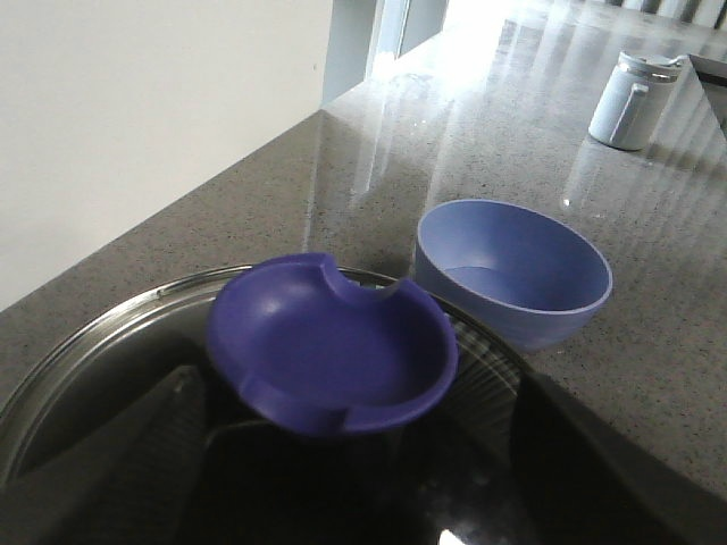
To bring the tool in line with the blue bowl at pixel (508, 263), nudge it right.
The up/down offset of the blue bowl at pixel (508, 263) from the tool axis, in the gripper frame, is 11.3 cm down.
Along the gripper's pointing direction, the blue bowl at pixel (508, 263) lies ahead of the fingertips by 35.9 cm.
